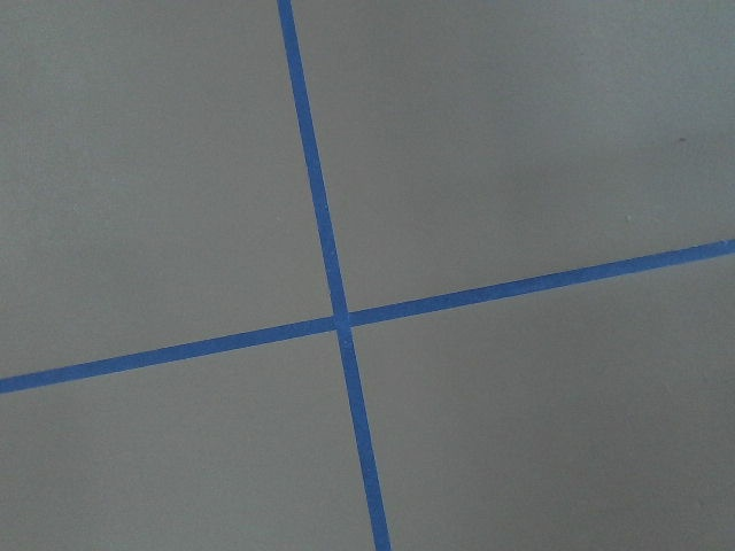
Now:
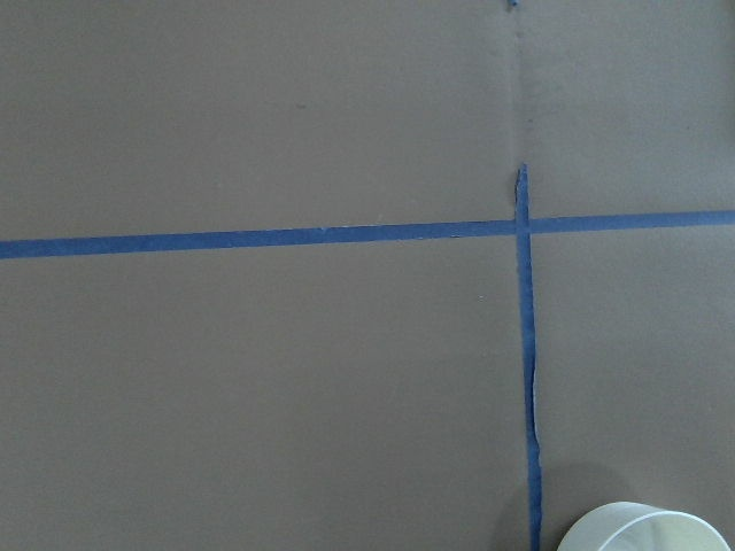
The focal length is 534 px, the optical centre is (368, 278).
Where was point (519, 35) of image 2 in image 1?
out of view
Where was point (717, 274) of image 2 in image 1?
out of view
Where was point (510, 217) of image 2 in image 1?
out of view
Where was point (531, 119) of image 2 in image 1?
out of view
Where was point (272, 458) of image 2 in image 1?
out of view
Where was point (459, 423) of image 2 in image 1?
out of view
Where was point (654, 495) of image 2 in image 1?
out of view
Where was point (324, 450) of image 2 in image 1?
out of view
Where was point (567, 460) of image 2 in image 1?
out of view
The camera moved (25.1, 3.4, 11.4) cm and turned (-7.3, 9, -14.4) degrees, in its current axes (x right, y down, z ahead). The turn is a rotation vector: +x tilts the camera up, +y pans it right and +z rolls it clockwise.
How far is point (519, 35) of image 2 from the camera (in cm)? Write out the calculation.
Match in image 1: out of view, so can't triangulate
Depth ≈ 30.3 cm
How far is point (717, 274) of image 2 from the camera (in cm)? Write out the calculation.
Match in image 1: out of view, so can't triangulate
Depth ≈ 32.4 cm
